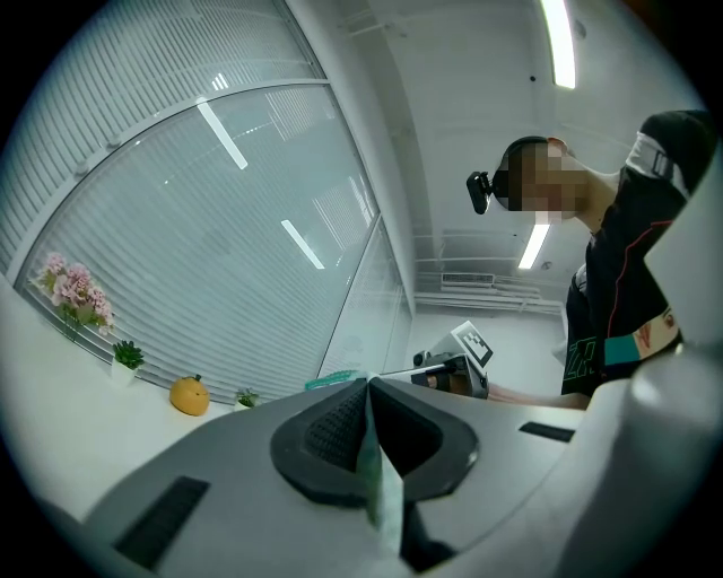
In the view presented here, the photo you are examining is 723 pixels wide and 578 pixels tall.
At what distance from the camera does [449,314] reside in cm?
301.6

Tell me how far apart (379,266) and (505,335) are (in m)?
2.722

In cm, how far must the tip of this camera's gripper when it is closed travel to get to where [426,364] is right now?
12.4

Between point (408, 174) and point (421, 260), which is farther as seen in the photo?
point (421, 260)

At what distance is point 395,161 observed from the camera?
1.781 meters

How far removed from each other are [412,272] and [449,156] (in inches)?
70.10

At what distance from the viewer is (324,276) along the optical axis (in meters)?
0.849

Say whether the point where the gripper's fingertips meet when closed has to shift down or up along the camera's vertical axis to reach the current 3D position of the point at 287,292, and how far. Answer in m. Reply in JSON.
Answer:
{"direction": "up", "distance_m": 0.044}

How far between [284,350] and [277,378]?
0.118 m

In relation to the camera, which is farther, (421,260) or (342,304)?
(421,260)

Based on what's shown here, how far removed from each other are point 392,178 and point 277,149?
1501mm

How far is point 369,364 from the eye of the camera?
1.374 metres

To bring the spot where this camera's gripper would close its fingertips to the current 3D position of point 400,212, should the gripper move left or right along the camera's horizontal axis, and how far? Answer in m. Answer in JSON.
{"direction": "right", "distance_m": 0.458}

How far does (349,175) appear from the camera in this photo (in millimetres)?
995

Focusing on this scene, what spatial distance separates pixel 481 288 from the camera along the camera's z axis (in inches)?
98.54

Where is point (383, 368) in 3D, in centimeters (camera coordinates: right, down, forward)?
(22.2, 82.8, 171.0)

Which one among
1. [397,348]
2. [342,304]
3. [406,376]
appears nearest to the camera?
[406,376]

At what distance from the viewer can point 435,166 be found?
1.702 metres

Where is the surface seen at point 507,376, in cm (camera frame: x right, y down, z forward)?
(231.1, 137.1, 206.0)

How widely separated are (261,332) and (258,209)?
42.4 centimetres

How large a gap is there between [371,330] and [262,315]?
953 millimetres

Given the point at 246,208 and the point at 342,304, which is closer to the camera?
the point at 246,208

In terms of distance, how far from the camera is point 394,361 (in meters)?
2.100

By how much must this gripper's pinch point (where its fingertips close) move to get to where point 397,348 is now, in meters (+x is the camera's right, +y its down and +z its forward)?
(0.449, 0.712, 2.063)

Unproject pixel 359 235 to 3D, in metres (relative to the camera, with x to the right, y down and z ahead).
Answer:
(-0.019, -0.387, 1.158)

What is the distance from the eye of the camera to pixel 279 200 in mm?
567

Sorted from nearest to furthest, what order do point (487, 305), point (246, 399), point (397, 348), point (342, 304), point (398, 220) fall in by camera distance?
point (246, 399) < point (342, 304) < point (398, 220) < point (397, 348) < point (487, 305)
